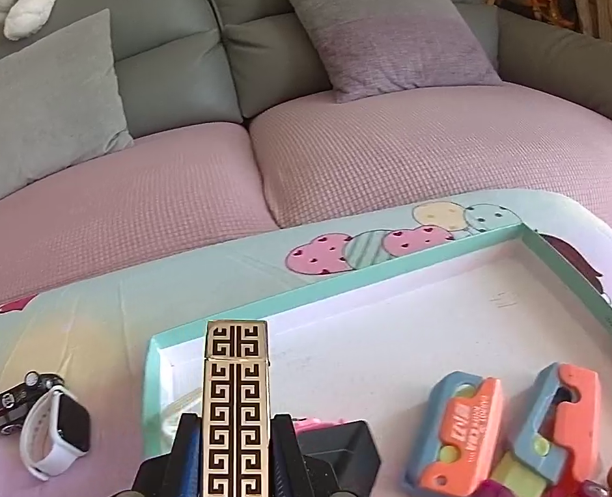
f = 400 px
depth of the white smartwatch @ x=58, y=441
About 18.6cm.

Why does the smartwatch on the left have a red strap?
It doesn't; its strap is white.

Given the cartoon-print sheet @ x=107, y=317 and pixel x=239, y=162, return the one farther from the camera.
Pixel x=239, y=162.

Now find how far the small black toy car @ x=15, y=402 is from the cartoon-print sheet @ x=107, y=317.
About 11.3cm.

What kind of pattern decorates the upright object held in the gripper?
It has a gold and black pattern of angular, maze-like Greek key shapes.

How far does the camera sit from the teal-rimmed tray @ x=564, y=270?
About 24.9cm.

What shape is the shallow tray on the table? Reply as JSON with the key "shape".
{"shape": "rectangular"}

